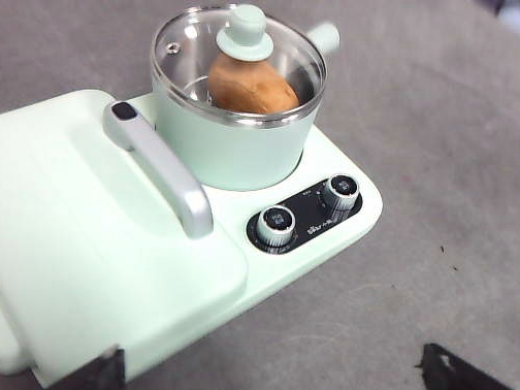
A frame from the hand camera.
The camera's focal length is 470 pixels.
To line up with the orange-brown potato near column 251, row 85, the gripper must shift left.
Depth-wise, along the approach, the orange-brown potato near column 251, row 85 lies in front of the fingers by 33.7 cm.
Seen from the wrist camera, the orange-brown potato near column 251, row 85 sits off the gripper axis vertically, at 6.1 cm up.
